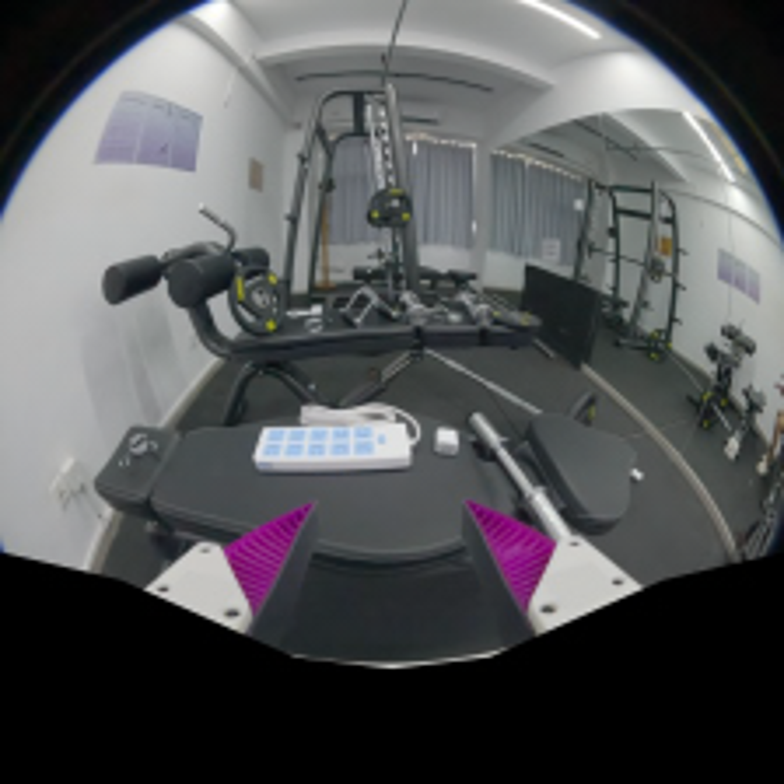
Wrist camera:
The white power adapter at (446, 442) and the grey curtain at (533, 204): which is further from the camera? I think the grey curtain.
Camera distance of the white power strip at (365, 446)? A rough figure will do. Around 568 mm.
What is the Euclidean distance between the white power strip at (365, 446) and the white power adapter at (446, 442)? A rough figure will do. 159 mm
